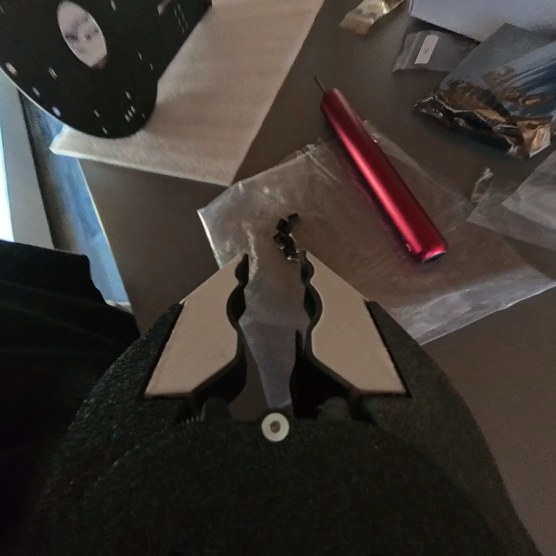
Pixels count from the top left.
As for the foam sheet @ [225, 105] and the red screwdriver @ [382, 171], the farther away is the foam sheet.
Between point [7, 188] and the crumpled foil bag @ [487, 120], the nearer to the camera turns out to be the crumpled foil bag @ [487, 120].
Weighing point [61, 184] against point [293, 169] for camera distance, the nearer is point [293, 169].
